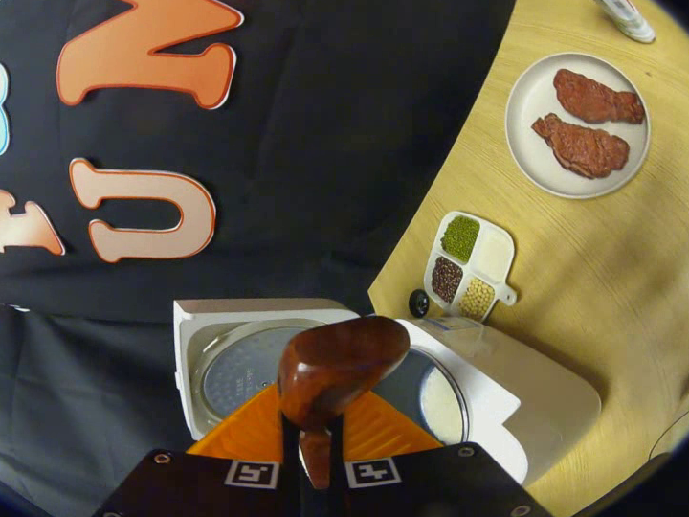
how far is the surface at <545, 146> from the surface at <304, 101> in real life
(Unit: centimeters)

About 36.8 centimeters apart.

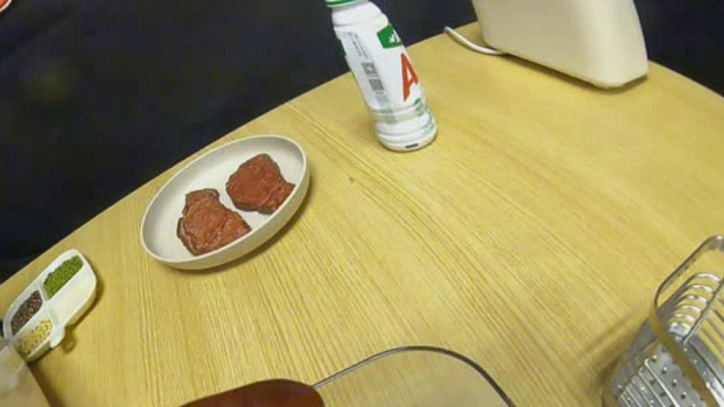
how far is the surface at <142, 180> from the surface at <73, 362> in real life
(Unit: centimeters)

About 39.9 centimeters apart.

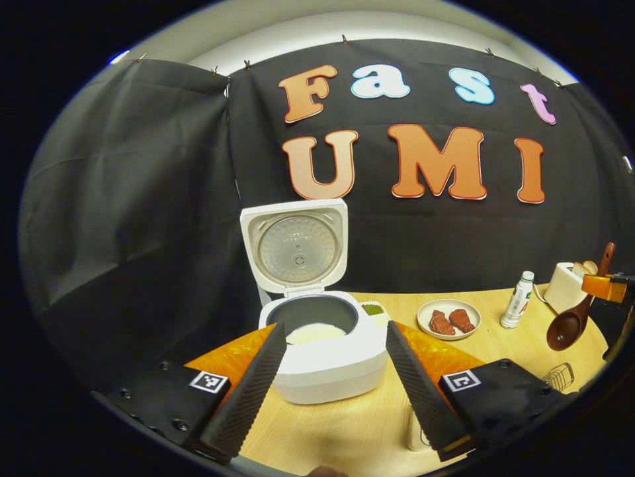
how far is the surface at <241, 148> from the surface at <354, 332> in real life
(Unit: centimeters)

About 103.5 centimeters apart.

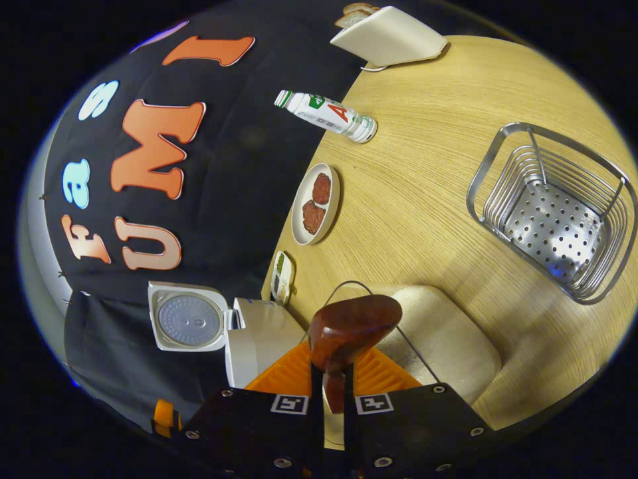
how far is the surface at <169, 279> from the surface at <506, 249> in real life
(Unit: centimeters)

About 101.8 centimeters apart.

